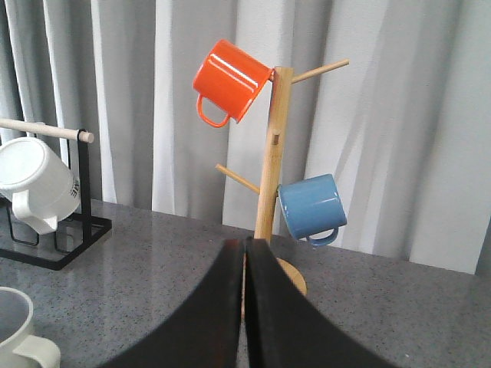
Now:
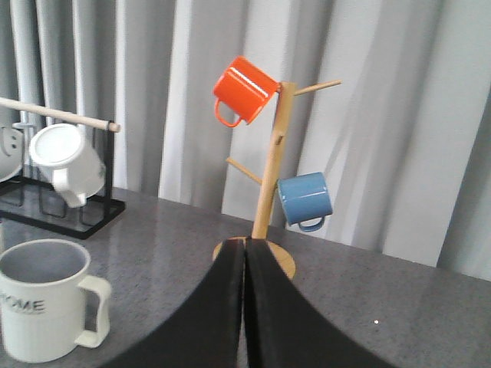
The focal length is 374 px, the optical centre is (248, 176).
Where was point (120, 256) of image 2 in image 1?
[99, 286]
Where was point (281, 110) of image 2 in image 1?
[275, 103]
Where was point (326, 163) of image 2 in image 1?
[337, 162]
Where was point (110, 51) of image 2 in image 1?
[87, 51]
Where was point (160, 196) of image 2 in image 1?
[153, 209]
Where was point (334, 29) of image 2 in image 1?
[337, 2]
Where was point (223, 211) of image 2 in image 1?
[224, 222]
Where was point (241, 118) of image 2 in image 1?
[229, 115]
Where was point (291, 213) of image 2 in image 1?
[295, 227]
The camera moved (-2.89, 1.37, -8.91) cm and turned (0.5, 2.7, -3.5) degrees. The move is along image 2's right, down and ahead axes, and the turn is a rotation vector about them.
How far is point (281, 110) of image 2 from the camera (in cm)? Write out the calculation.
Match in image 1: (275, 103)
Lens distortion: small
Corrected for the turn = (275, 103) rotated by (-0.5, -2.7, 3.5) degrees = (262, 108)
Shift in x = 262 − 281 = -19 px
Pixels from centre = 262 − 248 = 14 px
Depth = (focal length × move right − pixels from centre × move ahead) / shift = (374 × (-2.89) − 14 × (-8.91)) / (-19) = (-1080.86 − (-124.74)) / (-19) = -956.12 / (-19) = 50.3 cm
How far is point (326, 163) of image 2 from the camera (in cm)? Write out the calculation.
Match in image 1: (337, 162)
Lens distortion: small
Corrected for the turn = (337, 162) rotated by (-0.5, -2.7, 3.5) degrees = (319, 170)
Shift in x = 319 − 326 = -7 px, too small to triangulate
Depth by eye ≈ 66.0 cm
